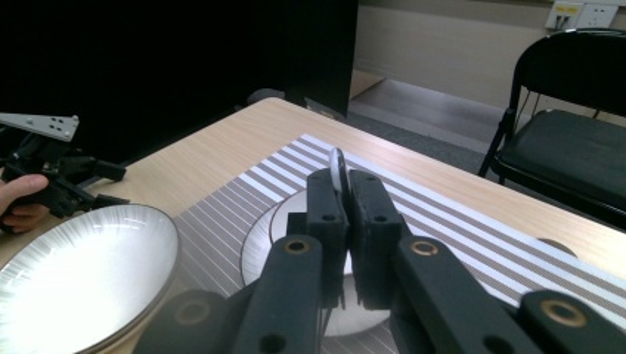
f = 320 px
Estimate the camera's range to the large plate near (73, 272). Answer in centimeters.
It's roughly 35.2 cm from the lens.
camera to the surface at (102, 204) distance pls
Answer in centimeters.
Estimated at 40.5 cm.
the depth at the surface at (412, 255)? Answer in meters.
Roughly 0.068 m from the viewpoint.
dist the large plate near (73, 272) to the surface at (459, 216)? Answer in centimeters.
Roughly 45.6 cm.
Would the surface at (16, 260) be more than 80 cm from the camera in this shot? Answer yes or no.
No.
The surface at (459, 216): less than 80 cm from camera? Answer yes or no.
Yes.
